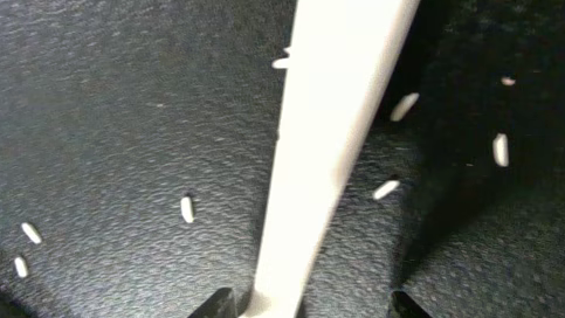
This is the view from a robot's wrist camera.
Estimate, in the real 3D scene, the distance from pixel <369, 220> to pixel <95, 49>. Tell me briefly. Straight line: 7.6 cm.
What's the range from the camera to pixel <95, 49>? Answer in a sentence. I'd say 9.1 cm.
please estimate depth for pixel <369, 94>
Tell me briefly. About 8.0 cm from the camera.
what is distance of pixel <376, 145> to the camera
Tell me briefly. Looks like 8.6 cm.
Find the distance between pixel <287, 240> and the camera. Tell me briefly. 9.7 cm from the camera.
